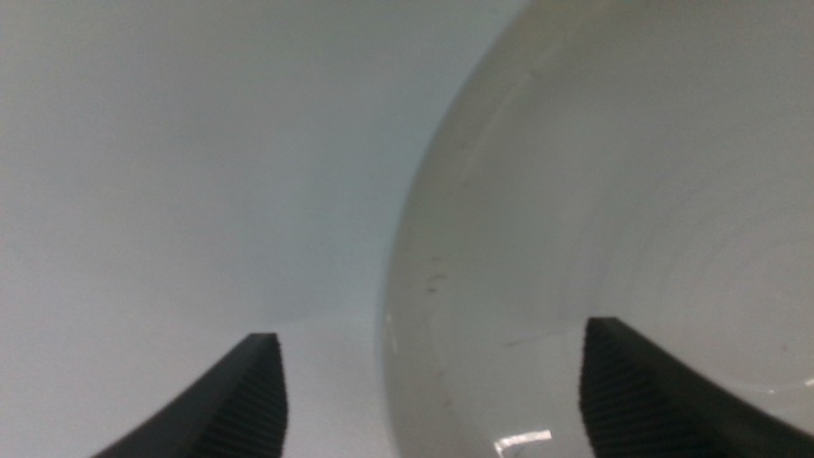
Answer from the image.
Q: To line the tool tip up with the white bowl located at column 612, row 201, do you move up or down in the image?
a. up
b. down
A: a
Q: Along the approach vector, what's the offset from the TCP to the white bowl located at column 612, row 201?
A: 17mm.
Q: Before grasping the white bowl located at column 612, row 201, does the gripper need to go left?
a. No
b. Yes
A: a
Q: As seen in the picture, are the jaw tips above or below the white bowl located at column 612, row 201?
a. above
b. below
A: b
